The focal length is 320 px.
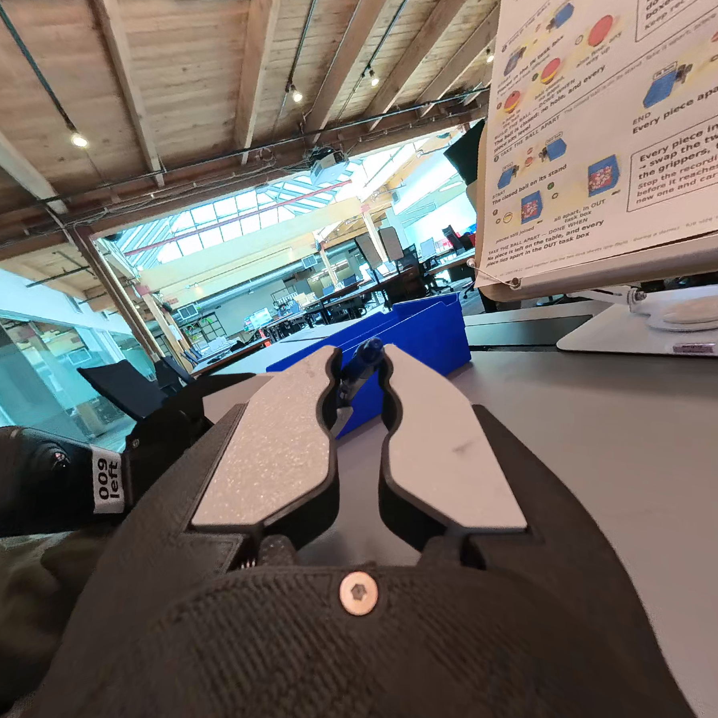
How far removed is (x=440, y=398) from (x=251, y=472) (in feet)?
0.185

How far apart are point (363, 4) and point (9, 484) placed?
16.525ft

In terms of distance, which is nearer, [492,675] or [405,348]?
[492,675]

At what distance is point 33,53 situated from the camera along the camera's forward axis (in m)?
2.595

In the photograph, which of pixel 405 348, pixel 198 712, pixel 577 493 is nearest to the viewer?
pixel 198 712

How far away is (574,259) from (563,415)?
0.136 metres

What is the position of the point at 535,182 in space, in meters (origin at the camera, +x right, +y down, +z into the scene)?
(0.178, -0.175, 0.330)

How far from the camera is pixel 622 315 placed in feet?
1.301

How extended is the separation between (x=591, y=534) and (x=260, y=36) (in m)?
4.379

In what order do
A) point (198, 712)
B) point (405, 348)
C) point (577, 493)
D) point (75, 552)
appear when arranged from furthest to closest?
point (405, 348) → point (75, 552) → point (577, 493) → point (198, 712)

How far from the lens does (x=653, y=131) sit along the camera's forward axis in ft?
0.808

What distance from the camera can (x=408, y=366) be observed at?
0.112 m

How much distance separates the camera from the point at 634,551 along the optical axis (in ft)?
0.509

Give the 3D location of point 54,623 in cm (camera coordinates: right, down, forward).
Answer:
(-23.5, 20.7, 24.3)

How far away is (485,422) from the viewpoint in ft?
0.289

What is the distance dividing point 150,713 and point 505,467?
7.2 cm

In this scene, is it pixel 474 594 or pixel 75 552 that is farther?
pixel 75 552

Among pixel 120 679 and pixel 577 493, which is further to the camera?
pixel 577 493

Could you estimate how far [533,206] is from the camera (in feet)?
1.081

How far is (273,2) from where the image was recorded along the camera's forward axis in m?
2.743

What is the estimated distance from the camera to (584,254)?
278mm

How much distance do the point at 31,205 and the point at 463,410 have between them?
5.546m

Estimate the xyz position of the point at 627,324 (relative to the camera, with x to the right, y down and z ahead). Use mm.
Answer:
(310, -38, 372)
